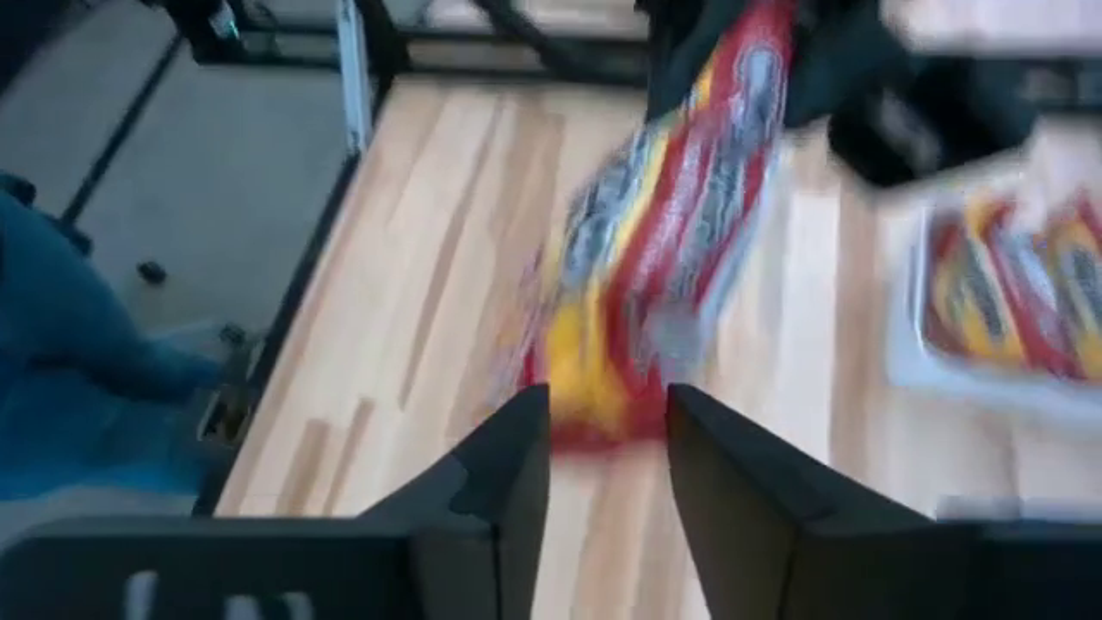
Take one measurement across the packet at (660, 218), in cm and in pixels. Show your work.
Actual size ~ 4.3 cm
Endpoints: (585, 189), (743, 252)
Size in pixels = sqrt((743 - 585)**2 + (252 - 189)**2) = 170 px
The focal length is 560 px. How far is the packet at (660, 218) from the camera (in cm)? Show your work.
Depth = focal length * actual size / size in pixels = 560 * 4.3 / 170 = 14.2 cm
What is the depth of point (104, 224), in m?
1.712
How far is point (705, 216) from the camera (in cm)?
13.2
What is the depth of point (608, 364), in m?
0.127
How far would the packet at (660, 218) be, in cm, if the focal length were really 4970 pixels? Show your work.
Depth = focal length * actual size / size in pixels = 4970 * 4.3 / 170 = 125.7 cm
